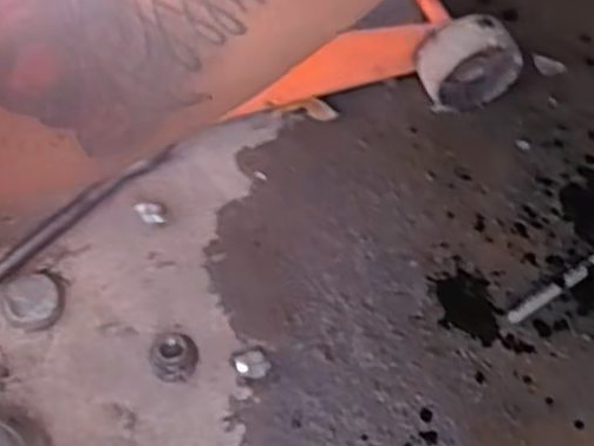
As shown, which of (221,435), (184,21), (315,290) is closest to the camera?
(184,21)

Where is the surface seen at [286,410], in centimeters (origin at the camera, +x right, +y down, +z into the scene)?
(-0.9, 15.2, 67.7)

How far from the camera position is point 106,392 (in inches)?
26.74

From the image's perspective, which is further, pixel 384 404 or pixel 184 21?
pixel 384 404

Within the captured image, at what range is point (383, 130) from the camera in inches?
32.93

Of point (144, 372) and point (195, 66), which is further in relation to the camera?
point (144, 372)

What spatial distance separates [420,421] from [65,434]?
0.934ft

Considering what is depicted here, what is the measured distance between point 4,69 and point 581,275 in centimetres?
62.4

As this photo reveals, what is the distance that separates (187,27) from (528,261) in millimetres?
599

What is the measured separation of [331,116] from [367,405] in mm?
299

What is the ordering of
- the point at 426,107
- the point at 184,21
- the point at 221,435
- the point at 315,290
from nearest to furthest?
the point at 184,21 < the point at 221,435 < the point at 315,290 < the point at 426,107

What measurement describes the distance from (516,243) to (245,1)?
0.603m

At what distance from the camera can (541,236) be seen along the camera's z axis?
781 mm

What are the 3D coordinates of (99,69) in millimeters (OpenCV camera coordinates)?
(-57, -44, 239)

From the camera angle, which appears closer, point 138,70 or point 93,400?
point 138,70

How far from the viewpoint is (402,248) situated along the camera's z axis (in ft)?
2.516

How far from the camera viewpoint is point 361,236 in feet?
2.521

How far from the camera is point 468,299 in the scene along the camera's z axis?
744 millimetres

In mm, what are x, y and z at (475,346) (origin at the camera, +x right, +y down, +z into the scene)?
(154, 107, 721)

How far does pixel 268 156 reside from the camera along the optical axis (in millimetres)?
817

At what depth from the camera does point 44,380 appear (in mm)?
680

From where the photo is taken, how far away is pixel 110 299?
2.375 feet

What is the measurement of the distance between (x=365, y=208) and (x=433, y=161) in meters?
0.093
